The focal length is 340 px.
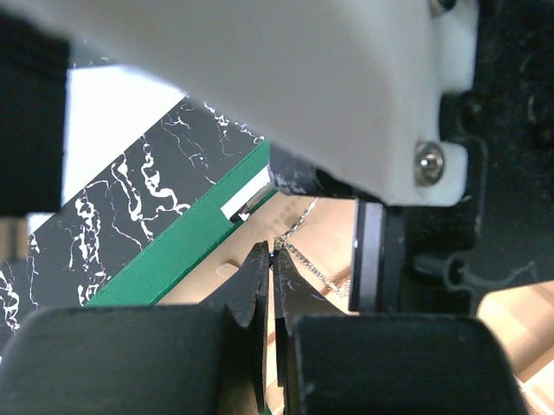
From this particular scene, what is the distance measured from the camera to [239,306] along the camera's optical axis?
0.261 feet

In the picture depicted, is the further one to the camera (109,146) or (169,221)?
(109,146)

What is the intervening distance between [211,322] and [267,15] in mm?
31

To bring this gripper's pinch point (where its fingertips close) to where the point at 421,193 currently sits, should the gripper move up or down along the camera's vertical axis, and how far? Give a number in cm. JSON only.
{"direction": "up", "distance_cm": 2.1}

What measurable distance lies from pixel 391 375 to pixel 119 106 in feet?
1.638

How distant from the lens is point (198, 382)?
3.0 cm

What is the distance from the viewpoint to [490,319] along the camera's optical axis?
27.1cm

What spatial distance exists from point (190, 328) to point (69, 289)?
47.8 cm

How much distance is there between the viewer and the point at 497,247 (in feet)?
0.150

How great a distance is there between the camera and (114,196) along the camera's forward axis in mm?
452

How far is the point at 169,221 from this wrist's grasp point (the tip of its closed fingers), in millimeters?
293

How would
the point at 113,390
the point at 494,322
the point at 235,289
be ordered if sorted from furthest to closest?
the point at 494,322
the point at 235,289
the point at 113,390

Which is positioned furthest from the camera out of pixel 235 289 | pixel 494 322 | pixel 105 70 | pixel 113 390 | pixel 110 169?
pixel 110 169

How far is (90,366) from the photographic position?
1.21 inches

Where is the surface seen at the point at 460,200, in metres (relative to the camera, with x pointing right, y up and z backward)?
(0.024, 0.001, -0.045)

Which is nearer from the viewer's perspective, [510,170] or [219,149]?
[510,170]

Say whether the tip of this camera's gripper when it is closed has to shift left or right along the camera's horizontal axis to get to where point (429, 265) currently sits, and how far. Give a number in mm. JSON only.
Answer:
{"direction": "right", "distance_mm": 22}

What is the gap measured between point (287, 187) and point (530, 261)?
1.55 inches

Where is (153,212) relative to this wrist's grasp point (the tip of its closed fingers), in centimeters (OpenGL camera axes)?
(-15.5, 1.7, -27.4)

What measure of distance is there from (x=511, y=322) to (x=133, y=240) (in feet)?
1.310

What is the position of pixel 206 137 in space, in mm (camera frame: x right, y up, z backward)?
(-92, 94, -434)

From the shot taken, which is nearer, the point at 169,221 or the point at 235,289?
the point at 235,289

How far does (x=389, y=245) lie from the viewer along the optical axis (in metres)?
0.047

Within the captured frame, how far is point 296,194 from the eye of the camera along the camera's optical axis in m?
0.061

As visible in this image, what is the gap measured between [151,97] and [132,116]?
3.7cm

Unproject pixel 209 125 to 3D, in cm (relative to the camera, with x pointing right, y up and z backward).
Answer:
(-8.9, 11.0, -43.8)

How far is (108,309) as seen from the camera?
0.113 feet
